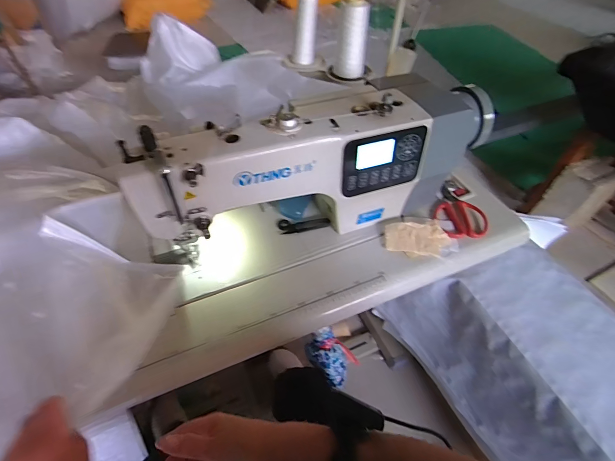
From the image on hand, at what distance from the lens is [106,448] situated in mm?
791

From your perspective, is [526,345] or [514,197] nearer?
[526,345]

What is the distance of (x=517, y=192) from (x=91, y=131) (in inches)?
78.28

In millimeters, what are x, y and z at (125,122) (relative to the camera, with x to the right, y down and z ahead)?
(-789, -470, 1462)

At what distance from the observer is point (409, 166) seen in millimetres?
576

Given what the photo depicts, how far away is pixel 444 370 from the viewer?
3.034 feet

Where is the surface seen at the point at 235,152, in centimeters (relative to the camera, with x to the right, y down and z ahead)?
(-9.7, -10.6, 45.5)

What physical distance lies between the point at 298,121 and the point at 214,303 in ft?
1.046

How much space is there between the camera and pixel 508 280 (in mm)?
834

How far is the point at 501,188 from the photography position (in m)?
1.779

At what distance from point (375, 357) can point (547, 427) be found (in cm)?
59.8

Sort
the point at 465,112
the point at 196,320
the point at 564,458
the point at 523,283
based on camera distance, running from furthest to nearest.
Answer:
the point at 523,283
the point at 564,458
the point at 465,112
the point at 196,320

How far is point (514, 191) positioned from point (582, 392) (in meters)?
1.346

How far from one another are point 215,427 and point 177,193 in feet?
0.989

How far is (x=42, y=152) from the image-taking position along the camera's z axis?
2.723 ft

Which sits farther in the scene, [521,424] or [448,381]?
[448,381]

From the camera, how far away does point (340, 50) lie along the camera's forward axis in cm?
85.2

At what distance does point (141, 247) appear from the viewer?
626 mm

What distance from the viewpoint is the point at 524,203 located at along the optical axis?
5.767ft

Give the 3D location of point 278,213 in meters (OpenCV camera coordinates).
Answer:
(-0.060, -0.035, 0.689)

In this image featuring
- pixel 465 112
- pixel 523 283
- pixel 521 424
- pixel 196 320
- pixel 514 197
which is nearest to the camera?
pixel 196 320

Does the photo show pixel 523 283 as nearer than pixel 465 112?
No

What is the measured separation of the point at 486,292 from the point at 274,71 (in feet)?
3.730
